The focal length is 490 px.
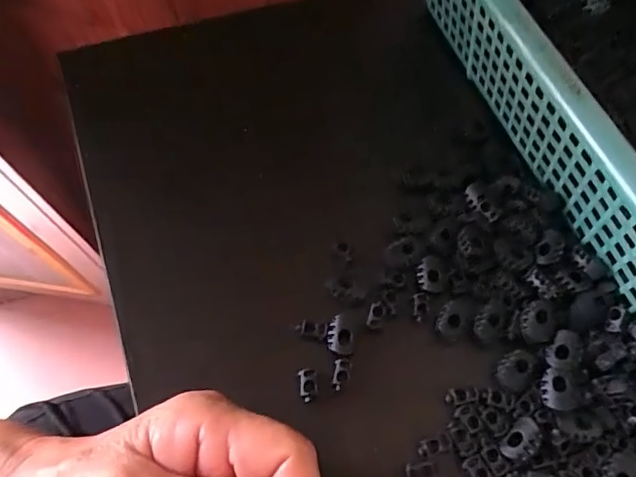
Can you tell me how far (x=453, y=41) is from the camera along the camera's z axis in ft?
1.067

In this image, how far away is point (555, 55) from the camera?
215 mm

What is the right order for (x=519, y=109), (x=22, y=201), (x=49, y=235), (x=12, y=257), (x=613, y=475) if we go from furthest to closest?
(x=12, y=257)
(x=49, y=235)
(x=22, y=201)
(x=519, y=109)
(x=613, y=475)

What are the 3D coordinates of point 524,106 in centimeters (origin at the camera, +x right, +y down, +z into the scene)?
(11.8, -7.5, 26.9)

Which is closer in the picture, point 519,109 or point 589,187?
point 589,187

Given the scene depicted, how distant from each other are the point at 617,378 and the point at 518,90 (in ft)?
0.527

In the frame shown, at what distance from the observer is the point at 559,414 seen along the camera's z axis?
23.6 centimetres

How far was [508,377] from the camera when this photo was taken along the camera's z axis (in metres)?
0.245

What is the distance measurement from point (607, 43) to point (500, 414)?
0.285 metres

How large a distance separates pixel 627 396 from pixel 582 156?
12.0 cm

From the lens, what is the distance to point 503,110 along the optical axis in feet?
0.976

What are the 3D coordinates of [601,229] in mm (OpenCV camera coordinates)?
(147, -5, 245)

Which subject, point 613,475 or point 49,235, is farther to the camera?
point 49,235

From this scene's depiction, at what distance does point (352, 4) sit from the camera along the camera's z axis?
0.380m

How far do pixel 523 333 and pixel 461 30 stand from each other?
193mm

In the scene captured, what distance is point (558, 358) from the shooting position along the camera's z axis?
0.241 meters

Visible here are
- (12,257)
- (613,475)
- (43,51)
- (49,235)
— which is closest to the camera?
(613,475)

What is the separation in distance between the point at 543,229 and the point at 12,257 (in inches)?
30.85

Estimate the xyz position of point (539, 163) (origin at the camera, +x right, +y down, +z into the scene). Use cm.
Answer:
(13.1, -4.4, 28.0)

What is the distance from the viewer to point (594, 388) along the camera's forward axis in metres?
0.234

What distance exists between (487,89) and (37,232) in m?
0.594

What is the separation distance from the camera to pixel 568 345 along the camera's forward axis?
0.242 meters
